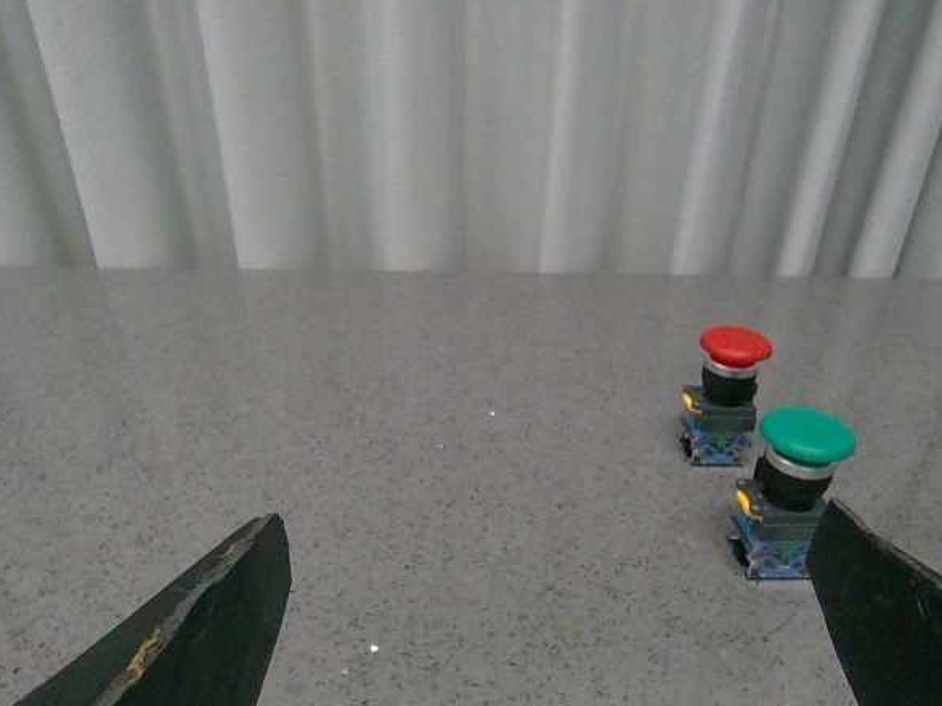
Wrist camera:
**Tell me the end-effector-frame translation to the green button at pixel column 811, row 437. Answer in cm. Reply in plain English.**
In the gripper's frame, the offset from the fingertips to the green button at pixel column 811, row 437 is 13.0 centimeters to the right, 8.0 centimeters down and 14.5 centimeters forward.

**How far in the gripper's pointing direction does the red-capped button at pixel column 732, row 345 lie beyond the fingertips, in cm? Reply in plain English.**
Estimated 23.4 centimeters.

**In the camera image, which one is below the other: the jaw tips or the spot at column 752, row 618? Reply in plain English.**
The spot at column 752, row 618 appears below the jaw tips in the camera image.

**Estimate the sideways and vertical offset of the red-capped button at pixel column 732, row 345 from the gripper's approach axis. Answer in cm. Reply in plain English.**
Shift 12.7 centimeters to the right and 8.0 centimeters down.

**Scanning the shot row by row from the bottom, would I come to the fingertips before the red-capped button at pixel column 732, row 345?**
Yes.

